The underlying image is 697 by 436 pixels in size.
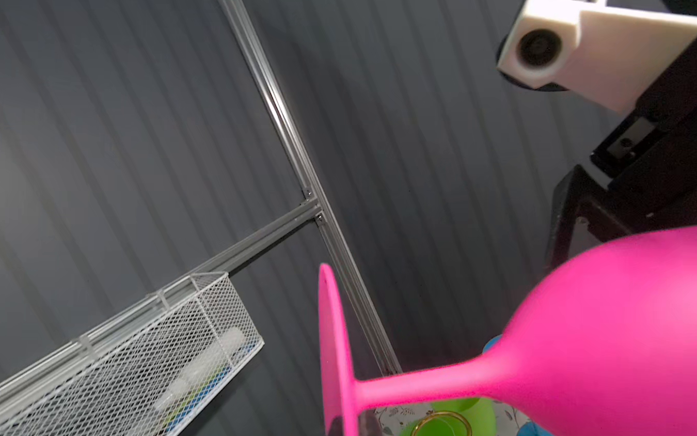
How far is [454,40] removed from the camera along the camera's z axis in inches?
24.30

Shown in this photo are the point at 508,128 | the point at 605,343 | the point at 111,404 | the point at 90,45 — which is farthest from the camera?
the point at 508,128

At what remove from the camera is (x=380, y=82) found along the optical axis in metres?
0.70

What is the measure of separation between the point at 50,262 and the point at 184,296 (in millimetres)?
157

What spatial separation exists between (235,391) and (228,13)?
2.340 ft

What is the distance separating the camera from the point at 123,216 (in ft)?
1.60

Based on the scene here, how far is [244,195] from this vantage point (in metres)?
0.68

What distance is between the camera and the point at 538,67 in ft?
0.63

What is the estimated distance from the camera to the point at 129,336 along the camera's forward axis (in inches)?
16.59

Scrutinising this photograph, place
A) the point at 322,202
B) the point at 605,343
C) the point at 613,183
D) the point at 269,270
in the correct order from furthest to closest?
the point at 322,202, the point at 269,270, the point at 613,183, the point at 605,343

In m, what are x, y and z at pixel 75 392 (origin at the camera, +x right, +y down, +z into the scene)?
(-0.286, 0.172, 0.357)

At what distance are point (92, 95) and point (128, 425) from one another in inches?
16.14

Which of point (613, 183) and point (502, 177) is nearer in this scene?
point (613, 183)

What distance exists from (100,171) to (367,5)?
51.8 cm

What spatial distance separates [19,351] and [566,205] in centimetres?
52.3

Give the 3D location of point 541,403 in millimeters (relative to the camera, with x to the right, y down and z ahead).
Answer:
(58, 52, 100)

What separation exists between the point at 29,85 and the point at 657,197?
632 mm

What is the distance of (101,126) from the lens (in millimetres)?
497

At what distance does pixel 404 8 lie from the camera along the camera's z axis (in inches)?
25.08

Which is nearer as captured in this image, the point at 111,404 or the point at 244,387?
the point at 111,404

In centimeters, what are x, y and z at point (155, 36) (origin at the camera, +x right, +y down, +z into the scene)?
(-32.8, -28.8, 61.1)

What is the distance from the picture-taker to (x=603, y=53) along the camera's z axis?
0.18 m

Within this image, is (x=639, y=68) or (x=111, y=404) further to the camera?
(x=111, y=404)
